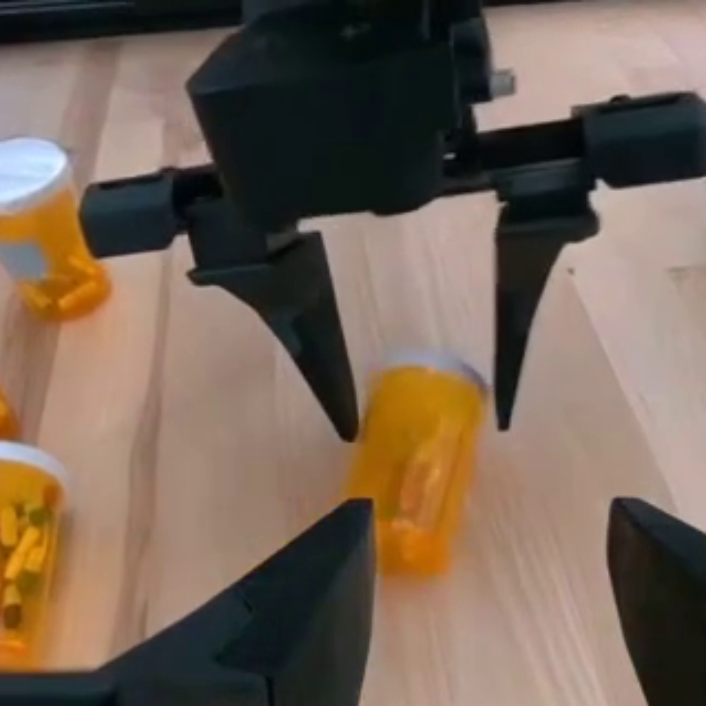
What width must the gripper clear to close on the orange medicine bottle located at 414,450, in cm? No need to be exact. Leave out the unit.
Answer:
4
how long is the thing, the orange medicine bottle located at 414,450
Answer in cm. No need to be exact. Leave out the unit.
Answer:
8
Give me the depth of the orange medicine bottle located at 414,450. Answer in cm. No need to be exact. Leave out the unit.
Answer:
23
